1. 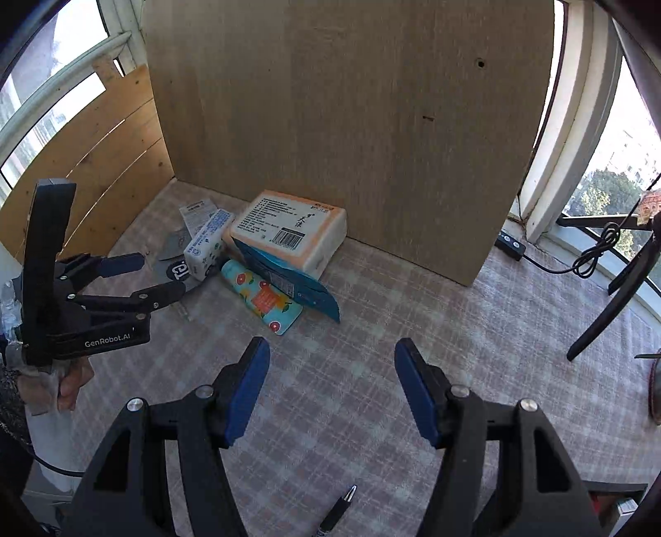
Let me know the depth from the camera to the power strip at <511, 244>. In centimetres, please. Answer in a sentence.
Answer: It's roughly 24.2 cm from the lens.
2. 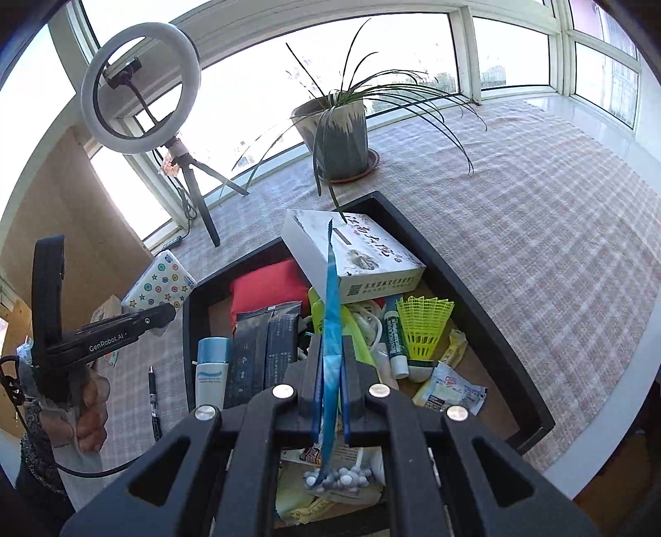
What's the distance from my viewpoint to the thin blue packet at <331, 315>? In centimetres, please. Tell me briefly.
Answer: Approximately 12.2 cm.
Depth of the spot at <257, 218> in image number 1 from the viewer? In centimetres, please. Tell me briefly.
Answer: 25.9 cm or so.
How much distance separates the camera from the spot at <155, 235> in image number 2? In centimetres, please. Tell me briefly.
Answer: Maybe 54.2 cm.
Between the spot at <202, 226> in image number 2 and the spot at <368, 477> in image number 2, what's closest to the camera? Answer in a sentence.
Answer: It looks like the spot at <368, 477> in image number 2 is nearer.
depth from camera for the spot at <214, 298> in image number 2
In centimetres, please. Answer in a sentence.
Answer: It's about 35.2 cm away.
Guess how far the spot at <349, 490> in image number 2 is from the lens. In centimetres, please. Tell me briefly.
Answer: Approximately 13.9 cm.
